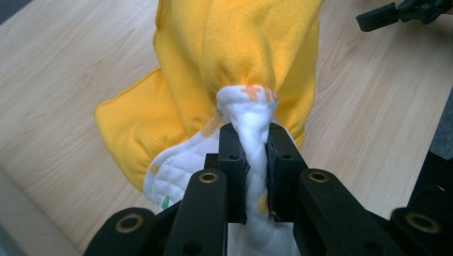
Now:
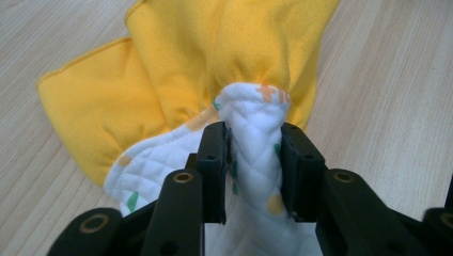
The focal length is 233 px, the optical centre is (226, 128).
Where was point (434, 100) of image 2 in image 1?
[402, 147]
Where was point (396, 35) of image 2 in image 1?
[379, 101]
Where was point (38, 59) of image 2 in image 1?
hidden
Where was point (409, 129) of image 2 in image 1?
[383, 164]
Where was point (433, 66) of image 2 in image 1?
[403, 124]
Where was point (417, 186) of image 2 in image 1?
[385, 202]
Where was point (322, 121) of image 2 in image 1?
[324, 154]
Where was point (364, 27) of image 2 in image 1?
[358, 94]
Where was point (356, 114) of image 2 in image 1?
[347, 152]
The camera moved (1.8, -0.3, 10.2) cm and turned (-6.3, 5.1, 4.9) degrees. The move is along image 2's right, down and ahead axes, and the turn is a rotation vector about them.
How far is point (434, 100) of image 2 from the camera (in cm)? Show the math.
Match in image 1: (402, 147)
Lens distortion: small
Corrected for the turn = (402, 147) rotated by (6.3, -5.1, -4.9) degrees = (371, 108)
Disparity in x = 371 - 434 = -63 px
Pixels from centre = 371 - 226 = 145 px
Depth = (focal length * move right - pixels from centre * move ahead) / disparity = (233 * 1.8 - 145 * 10.2) / (-63) = (419.4 - 1479) / (-63) = -1059.6 / (-63) = 16.8 cm
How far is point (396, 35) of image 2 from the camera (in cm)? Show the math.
Match in image 1: (379, 101)
Lens distortion: small
Corrected for the turn = (379, 101) rotated by (6.3, -5.1, -4.9) degrees = (350, 65)
Disparity in x = 350 - 396 = -46 px
Pixels from centre = 350 - 226 = 124 px
Depth = (focal length * move right - pixels from centre * move ahead) / disparity = (233 * 1.8 - 124 * 10.2) / (-46) = (419.4 - 1264.8) / (-46) = -845.4 / (-46) = 18.4 cm
